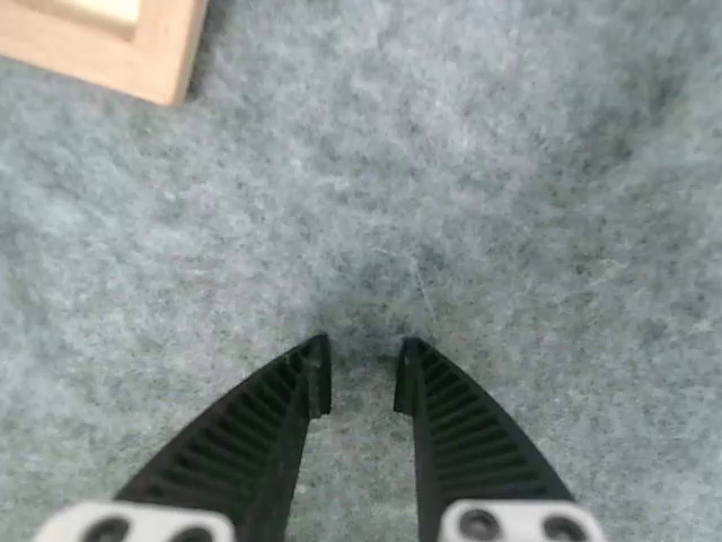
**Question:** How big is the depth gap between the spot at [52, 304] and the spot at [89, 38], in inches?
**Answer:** 0.8

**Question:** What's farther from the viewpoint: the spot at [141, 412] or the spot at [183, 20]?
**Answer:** spot at [141, 412]

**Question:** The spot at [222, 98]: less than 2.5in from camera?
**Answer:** No

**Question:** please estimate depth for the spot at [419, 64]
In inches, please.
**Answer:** 4.2

